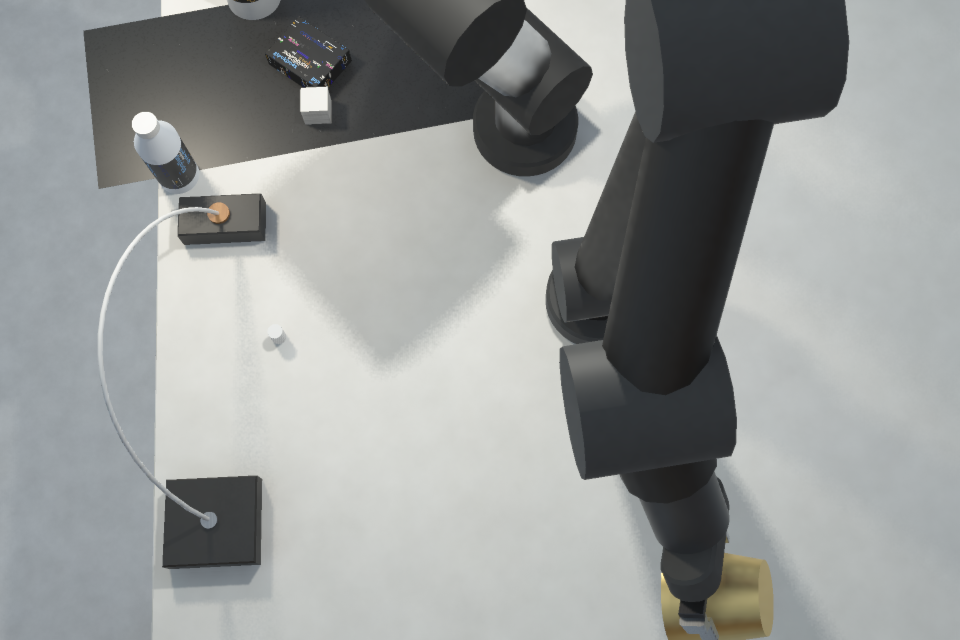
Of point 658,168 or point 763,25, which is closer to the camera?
point 763,25

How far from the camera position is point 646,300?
2.220ft

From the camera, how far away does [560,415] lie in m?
1.289

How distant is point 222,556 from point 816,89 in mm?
886

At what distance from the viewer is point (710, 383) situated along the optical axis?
706 mm

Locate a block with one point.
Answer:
(316, 105)

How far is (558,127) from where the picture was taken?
1.370 meters

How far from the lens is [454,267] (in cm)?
135.1

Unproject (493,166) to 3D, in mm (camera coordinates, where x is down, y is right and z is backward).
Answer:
(-203, 18, -1388)

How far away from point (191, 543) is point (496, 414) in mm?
391

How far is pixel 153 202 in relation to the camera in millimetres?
2316

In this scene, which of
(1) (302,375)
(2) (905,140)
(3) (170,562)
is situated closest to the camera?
(3) (170,562)

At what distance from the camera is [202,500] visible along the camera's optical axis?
1234 mm

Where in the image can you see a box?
[308,55]

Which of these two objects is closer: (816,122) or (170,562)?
(170,562)

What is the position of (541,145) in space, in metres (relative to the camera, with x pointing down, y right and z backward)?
(-0.227, 0.080, -1.363)

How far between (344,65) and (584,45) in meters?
0.332

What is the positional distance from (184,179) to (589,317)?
558 millimetres

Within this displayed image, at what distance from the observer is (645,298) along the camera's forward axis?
677mm
